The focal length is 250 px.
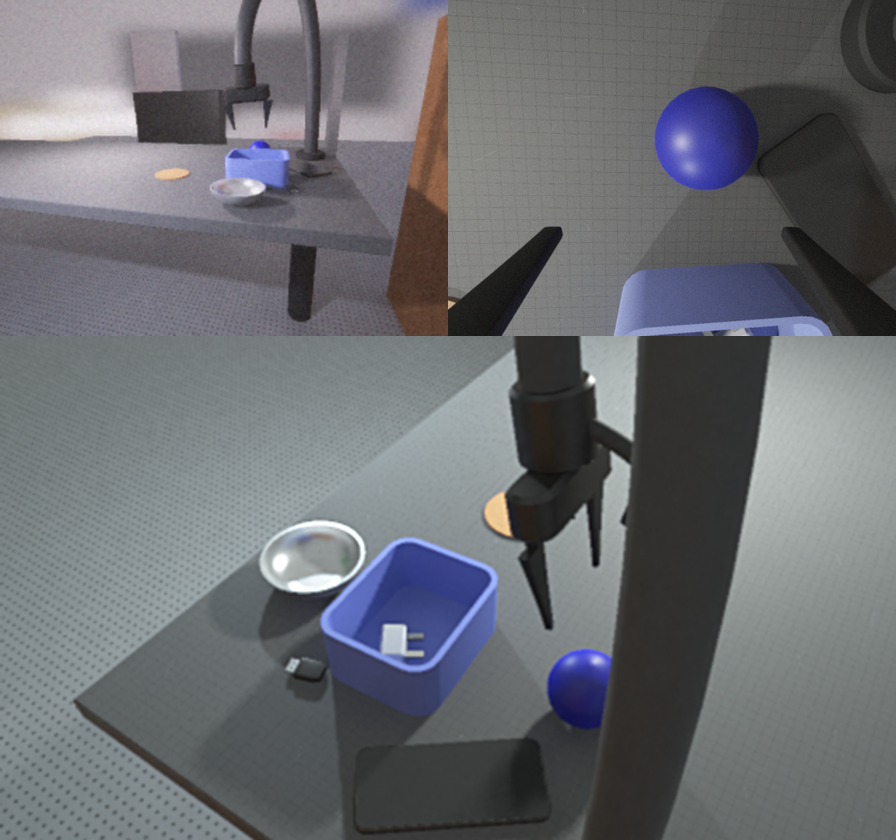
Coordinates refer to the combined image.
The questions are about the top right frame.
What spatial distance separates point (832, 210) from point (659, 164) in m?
0.149

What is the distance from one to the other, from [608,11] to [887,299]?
348mm

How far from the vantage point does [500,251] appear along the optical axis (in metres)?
0.200

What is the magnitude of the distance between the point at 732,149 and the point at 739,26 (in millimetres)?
111

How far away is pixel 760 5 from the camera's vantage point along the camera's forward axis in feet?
0.605

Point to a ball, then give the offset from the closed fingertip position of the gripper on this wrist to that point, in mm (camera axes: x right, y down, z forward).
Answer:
(706, 138), offset (18, -40, 35)

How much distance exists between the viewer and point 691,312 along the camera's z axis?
0.161m

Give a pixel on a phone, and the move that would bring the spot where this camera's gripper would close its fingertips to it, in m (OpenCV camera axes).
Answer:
[832,196], offset (0.132, -0.001, 0.108)

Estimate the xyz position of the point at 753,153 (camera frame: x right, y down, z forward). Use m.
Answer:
(0.047, -0.008, 0.145)

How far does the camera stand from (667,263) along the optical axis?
8.36 inches

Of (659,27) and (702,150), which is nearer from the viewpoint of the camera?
(702,150)

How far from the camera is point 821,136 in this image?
195mm

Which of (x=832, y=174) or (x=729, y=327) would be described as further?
(x=832, y=174)

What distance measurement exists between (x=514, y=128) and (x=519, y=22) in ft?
0.247

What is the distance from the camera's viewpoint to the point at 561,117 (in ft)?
0.614

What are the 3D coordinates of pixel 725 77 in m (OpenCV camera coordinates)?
(0.041, -0.069, 0.191)

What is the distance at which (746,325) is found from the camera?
0.507 ft

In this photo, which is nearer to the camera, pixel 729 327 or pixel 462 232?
pixel 729 327

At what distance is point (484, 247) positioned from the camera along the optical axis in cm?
19.9
